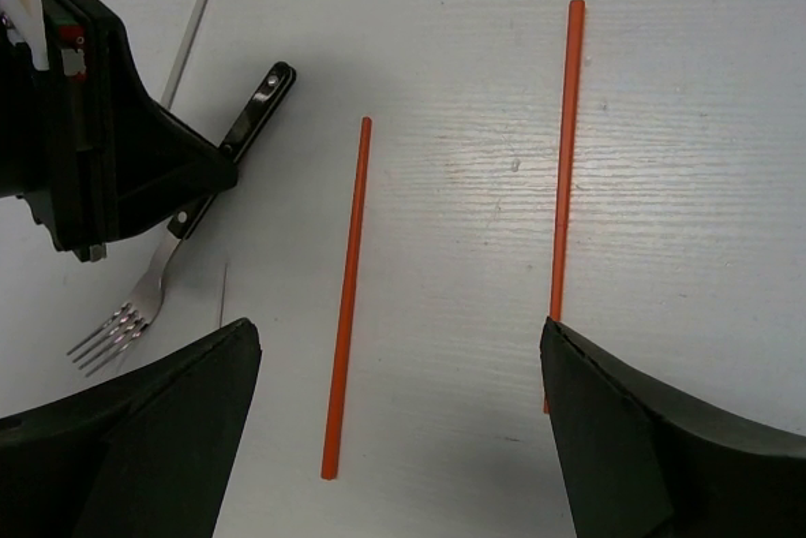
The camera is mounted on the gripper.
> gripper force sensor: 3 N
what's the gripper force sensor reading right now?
it's reading 3 N.
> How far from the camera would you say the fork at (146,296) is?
32.1 cm
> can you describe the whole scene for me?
a pale, lightly grained surface has two long orange-red sticks lying on it, roughly parallel to each other. on the left, a black gripper part is over the handle of a metal fork. two more dark gripper fingers reach in from the bottom corners.
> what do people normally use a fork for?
it's normally used for picking up and eating food.
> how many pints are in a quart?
there are 2 pints in a quart.
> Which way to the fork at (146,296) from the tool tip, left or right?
left
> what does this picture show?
it shows a fork with a black handle and two thin orange-red sticks on a white surface, with black gripper parts around the edges.
